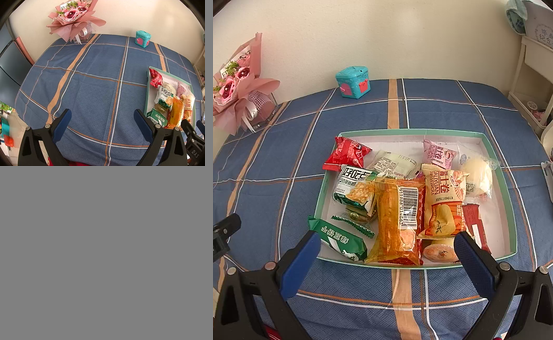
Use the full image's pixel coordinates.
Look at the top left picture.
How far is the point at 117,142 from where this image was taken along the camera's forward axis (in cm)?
17.9

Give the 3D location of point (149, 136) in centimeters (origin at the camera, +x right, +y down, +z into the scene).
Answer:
(4.9, 5.0, 5.8)

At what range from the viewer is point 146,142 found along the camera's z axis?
163mm

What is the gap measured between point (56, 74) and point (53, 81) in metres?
0.04

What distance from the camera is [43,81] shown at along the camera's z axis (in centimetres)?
31.4

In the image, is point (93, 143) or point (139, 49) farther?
point (139, 49)

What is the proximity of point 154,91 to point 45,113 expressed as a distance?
41.8 centimetres

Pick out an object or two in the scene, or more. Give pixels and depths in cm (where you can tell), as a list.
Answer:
- pink flower bouquet [75,16]
- teal toy box [143,39]: 32.7 cm

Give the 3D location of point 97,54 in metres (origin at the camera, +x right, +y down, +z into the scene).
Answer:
(-0.020, -0.163, 0.358)

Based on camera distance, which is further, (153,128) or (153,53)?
(153,53)

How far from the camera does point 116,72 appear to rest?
29.7 centimetres

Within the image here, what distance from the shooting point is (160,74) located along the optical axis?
10.31 inches

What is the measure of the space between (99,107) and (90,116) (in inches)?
1.63

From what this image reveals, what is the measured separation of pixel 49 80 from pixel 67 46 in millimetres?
286

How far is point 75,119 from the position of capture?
223 millimetres

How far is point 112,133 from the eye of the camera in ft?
0.64

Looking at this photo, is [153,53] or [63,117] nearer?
[63,117]

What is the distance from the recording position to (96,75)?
0.974 feet
